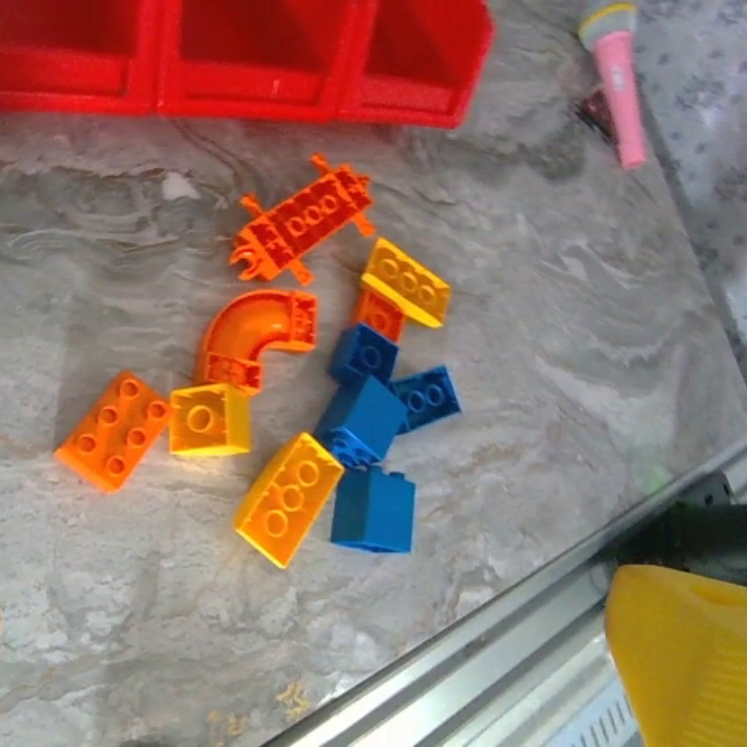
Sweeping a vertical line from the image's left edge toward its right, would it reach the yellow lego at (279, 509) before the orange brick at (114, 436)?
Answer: no
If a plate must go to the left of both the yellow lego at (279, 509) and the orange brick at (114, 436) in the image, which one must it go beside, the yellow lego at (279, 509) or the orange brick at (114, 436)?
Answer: the orange brick
